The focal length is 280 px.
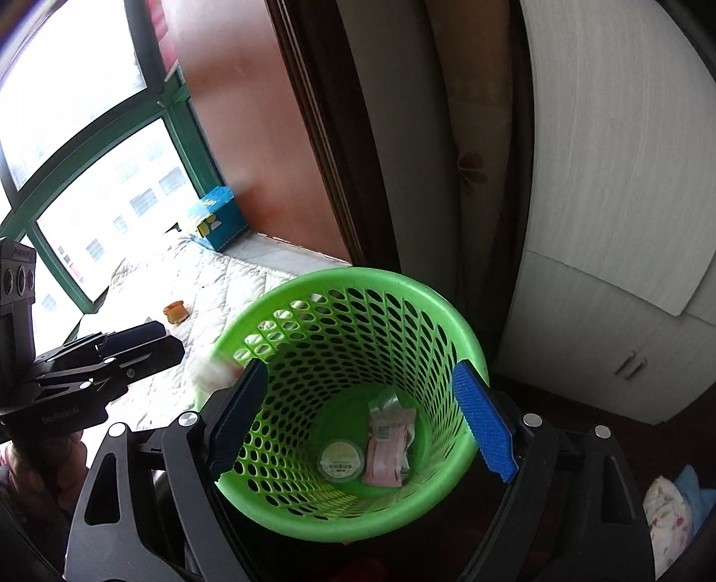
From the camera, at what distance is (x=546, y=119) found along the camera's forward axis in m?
0.260

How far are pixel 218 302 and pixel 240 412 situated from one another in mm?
385

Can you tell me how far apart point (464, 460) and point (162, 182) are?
1.063 metres

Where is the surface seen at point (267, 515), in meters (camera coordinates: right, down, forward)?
(-0.068, 0.165, 0.142)

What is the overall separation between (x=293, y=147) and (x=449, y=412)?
0.351m

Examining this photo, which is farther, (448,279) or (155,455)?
(448,279)

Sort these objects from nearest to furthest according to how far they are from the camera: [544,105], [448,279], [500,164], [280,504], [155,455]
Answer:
[155,455]
[280,504]
[544,105]
[500,164]
[448,279]

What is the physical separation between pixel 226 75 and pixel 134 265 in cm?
67.6

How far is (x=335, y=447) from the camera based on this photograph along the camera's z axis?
36.5 cm

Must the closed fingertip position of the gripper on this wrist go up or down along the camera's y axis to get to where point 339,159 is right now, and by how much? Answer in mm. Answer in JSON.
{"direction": "up", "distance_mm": 189}

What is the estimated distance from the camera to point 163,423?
0.874 feet

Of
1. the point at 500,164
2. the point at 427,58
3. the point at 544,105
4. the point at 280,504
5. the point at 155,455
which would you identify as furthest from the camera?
the point at 500,164

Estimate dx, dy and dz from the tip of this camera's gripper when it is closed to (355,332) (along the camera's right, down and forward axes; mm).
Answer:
(-9, 21, 234)

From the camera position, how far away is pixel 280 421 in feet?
1.110

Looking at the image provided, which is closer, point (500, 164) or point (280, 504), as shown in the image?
point (280, 504)

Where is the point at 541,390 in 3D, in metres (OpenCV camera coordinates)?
(0.565, 0.316, 0.686)

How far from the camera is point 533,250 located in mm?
425

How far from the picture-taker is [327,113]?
0.259 m

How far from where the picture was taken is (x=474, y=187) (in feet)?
1.678

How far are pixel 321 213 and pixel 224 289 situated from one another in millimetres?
225

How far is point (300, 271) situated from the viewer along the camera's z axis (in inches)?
16.75

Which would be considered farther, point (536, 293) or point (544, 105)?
point (536, 293)

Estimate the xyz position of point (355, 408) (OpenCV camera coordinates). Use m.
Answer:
(-0.008, 0.194, 0.418)

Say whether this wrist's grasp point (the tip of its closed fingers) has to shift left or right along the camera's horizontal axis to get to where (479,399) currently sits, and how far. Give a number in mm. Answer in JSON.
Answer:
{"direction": "right", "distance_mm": 43}

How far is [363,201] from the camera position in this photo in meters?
0.353

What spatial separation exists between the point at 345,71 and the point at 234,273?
37.7 cm

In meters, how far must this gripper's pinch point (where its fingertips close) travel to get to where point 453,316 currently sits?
0.135
